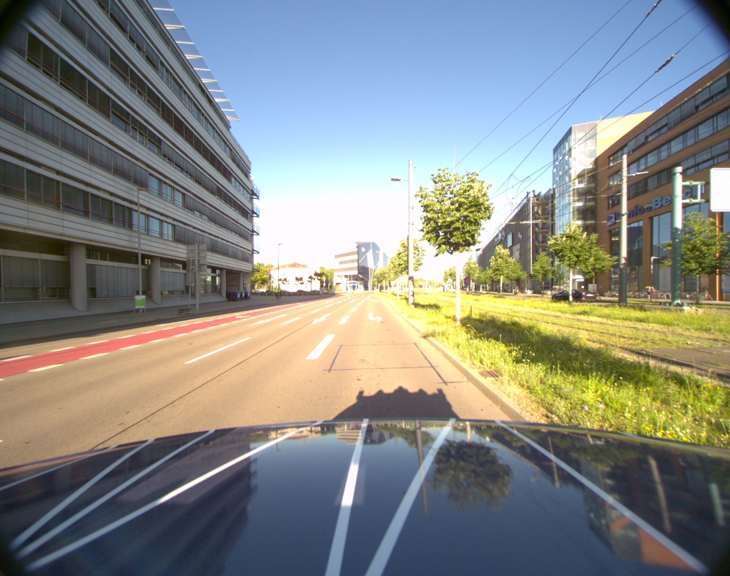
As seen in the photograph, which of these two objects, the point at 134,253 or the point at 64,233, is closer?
the point at 64,233

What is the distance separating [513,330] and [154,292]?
82.0 feet

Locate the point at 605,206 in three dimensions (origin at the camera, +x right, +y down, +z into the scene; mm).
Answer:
(38545, -13618, 41413)

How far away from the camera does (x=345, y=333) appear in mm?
9700

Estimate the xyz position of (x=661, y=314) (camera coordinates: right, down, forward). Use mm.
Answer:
(15277, 1249, 13295)

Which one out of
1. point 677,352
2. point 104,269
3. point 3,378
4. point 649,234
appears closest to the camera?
point 3,378

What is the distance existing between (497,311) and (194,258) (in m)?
23.2

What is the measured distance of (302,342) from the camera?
824 centimetres

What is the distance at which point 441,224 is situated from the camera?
803 centimetres

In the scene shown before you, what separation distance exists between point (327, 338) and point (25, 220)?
15353 mm

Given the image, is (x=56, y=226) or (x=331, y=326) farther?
(x=56, y=226)

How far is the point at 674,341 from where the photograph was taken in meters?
7.97

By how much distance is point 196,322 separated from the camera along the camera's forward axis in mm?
14893

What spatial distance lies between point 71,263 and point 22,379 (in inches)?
532

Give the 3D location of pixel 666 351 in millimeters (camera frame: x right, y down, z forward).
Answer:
(8028, 1609, 6850)

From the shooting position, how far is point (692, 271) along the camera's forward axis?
21.0 metres

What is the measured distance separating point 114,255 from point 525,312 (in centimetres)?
2789

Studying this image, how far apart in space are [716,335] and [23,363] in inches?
849

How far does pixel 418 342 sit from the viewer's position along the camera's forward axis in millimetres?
7747

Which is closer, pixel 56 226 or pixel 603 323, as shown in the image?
pixel 603 323

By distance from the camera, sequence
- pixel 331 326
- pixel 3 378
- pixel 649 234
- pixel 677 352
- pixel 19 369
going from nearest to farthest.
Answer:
pixel 3 378
pixel 19 369
pixel 677 352
pixel 331 326
pixel 649 234

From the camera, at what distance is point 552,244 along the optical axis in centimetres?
1994

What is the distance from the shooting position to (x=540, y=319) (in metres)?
13.7
